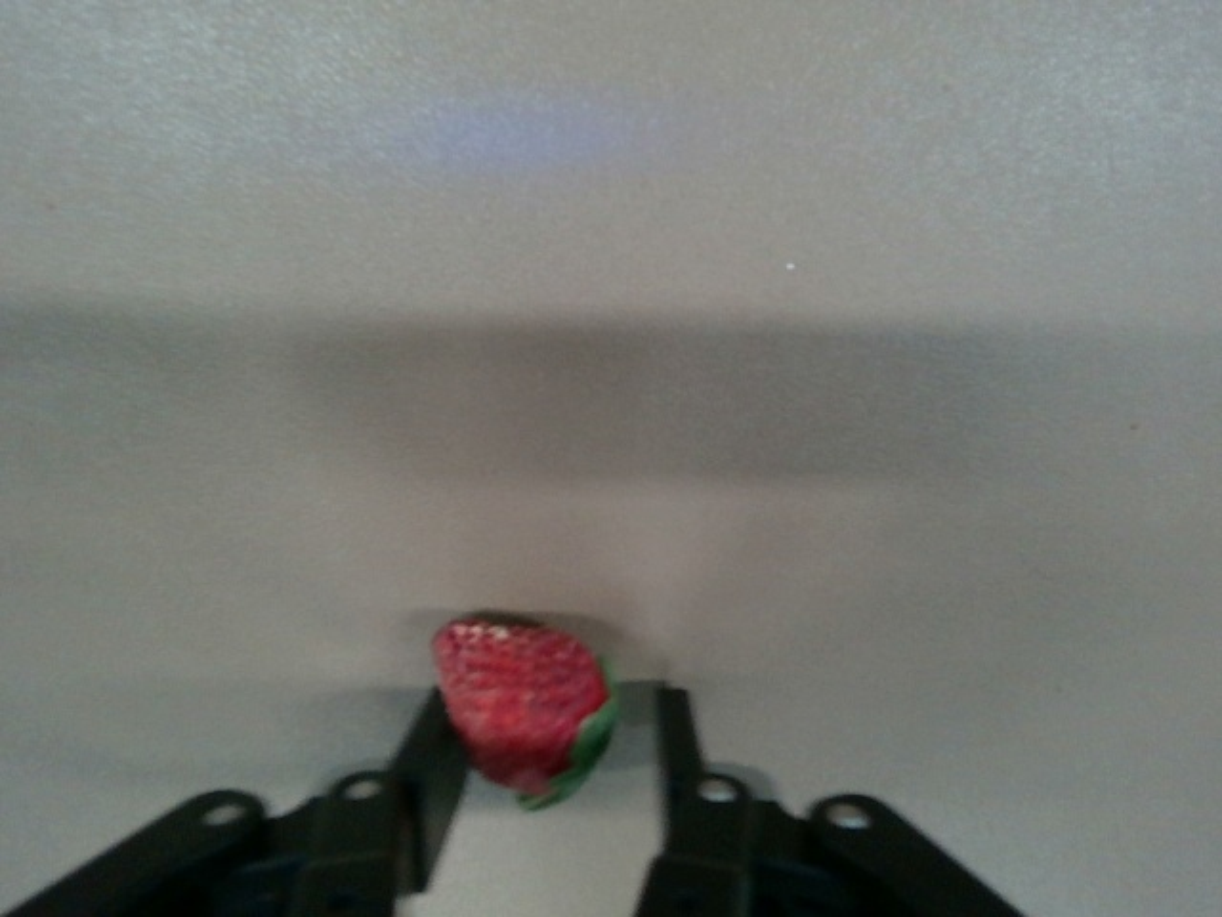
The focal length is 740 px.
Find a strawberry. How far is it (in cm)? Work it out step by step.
Position in the image: (531, 707)
Endpoints: (487, 614), (575, 790)
Size in the image = √((575 - 487)² + (790 - 614)²) = 197 px
Actual size ≈ 3.8 cm
Distance from the camera = focal length × actual size / size in the image = 740 × 3.8 / 197 = 14.3 cm
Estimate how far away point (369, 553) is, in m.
0.144
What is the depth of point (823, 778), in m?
0.168
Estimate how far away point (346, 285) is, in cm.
12.9
